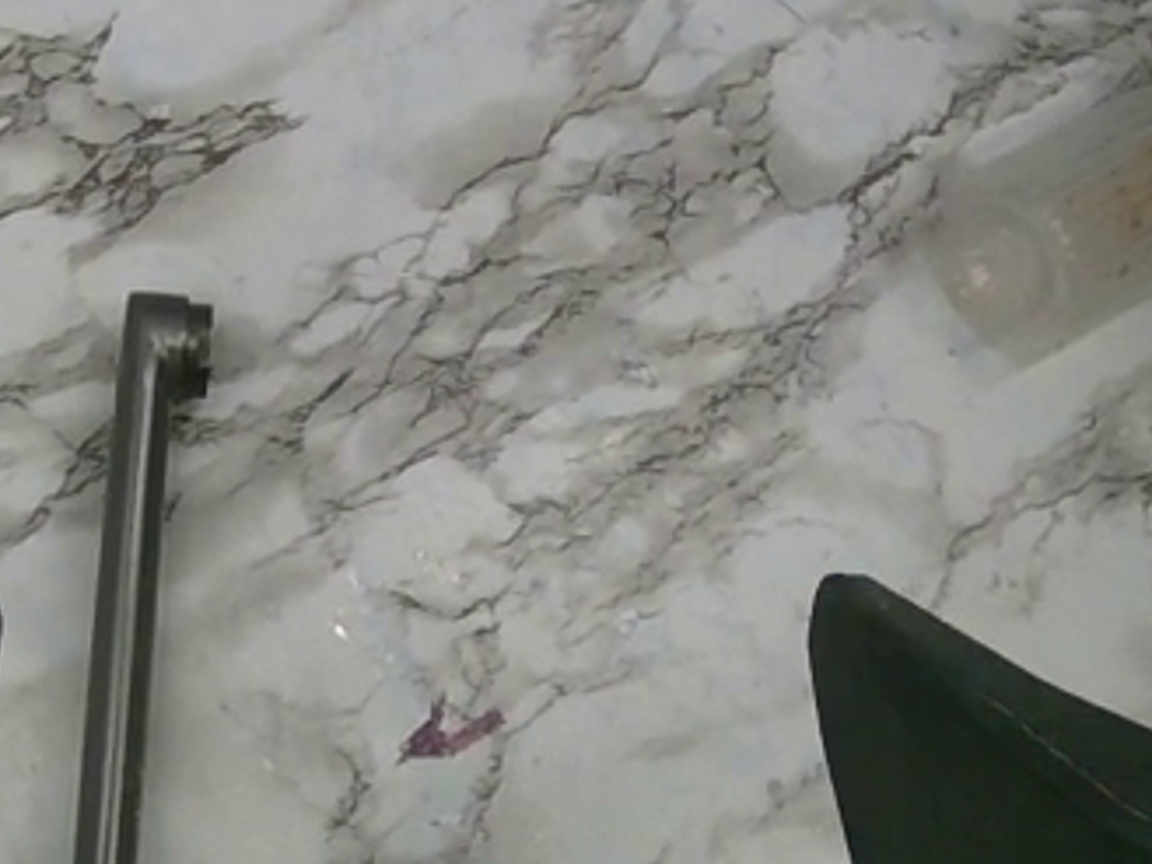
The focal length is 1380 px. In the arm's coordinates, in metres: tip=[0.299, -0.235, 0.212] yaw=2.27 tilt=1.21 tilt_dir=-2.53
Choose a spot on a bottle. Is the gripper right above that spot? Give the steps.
Bottle: pixel (1055, 236)
Spot straight below the gripper: (256, 760)
Offset right in the image ≈ 0.203 m
Offset up in the image ≈ 0.136 m
Image right, in the arm's axes = (cos(yaw), sin(yaw)) = (cos(2.27), sin(2.27)) = (-0.644, 0.765)
Image up, in the arm's axes = (-sin(yaw), cos(yaw)) = (-0.765, -0.644)
Move = offset right × image right + offset up × image up = 0.203 × (-0.644, 0.765) + 0.136 × (-0.765, -0.644) = (-0.235, 0.068) m
New position = tip + move = (0.299, -0.235) + (-0.235, 0.068) = (0.064, -0.167) m
Length of the move = √((-0.235)² + 0.068²) = 0.245 m
Lined up (within 0.02 m)? 0.245 ≥ 0.02, so no
